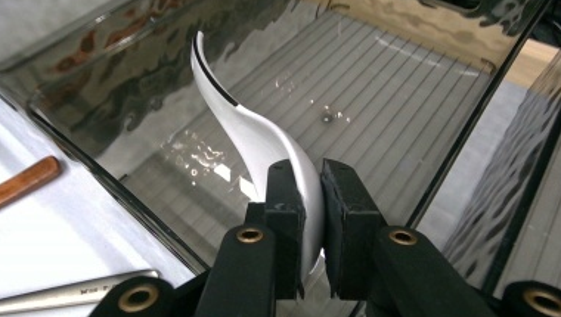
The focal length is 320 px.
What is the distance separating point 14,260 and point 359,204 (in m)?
0.196

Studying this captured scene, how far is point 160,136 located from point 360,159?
12.9 cm

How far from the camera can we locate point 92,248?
0.573ft

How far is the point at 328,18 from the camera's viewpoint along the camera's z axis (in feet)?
0.943

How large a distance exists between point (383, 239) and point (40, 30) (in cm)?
33.7

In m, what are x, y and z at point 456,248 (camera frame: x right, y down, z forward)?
(0.081, 0.042, 0.148)

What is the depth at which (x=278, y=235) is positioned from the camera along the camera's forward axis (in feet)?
0.245

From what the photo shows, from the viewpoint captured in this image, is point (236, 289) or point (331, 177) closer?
point (236, 289)

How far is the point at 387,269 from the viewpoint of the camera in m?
0.063

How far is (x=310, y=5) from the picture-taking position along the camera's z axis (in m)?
0.270

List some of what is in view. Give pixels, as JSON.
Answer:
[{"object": "white spoon", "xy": [248, 120]}]

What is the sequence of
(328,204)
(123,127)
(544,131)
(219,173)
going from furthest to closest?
1. (219,173)
2. (123,127)
3. (544,131)
4. (328,204)

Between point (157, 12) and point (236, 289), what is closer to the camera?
point (236, 289)

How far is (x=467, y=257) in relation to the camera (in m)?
0.122

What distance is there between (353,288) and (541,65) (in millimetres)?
253

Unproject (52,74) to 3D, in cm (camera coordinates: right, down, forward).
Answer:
(-11.5, -4.2, 15.8)

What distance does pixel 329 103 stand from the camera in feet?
0.754

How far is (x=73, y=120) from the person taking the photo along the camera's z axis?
0.151m
